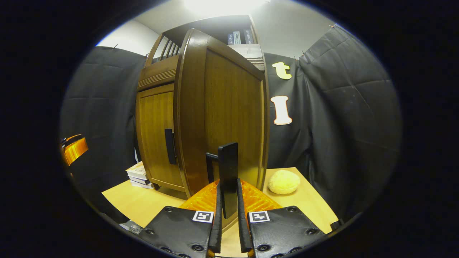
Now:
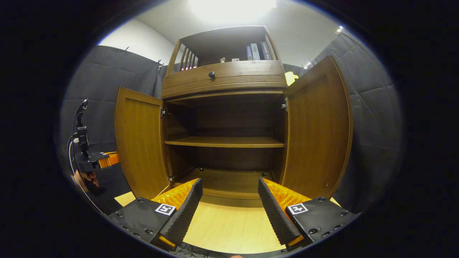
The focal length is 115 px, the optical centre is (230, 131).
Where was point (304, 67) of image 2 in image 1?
[297, 58]
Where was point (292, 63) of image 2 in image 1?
[283, 55]
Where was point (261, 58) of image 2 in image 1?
[242, 44]
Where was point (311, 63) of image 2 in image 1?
[304, 54]
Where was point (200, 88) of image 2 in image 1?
[172, 77]
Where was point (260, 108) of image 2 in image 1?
hidden
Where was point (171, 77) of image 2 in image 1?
[148, 68]
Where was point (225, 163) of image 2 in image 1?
hidden
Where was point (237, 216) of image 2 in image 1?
hidden
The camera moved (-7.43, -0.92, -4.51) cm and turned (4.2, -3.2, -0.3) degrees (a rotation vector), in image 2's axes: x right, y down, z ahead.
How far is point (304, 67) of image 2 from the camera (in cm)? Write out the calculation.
In image 1: (297, 58)
Lens distortion: too large to triangulate
Depth by eye ≈ 100.7 cm
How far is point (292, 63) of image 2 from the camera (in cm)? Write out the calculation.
In image 1: (283, 55)
Lens distortion: too large to triangulate
Depth by eye ≈ 105.0 cm
